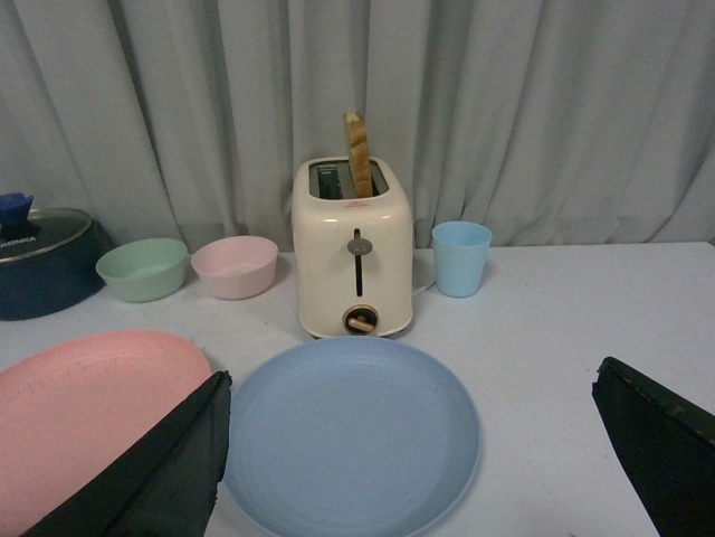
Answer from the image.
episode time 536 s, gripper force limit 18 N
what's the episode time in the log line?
536 s
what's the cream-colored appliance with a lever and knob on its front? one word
toaster
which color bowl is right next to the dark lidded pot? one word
green
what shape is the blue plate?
round and flat
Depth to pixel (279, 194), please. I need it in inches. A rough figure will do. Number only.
25
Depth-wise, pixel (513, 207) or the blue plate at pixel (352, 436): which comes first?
blue plate at pixel (352, 436)
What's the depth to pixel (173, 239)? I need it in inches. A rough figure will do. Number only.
26
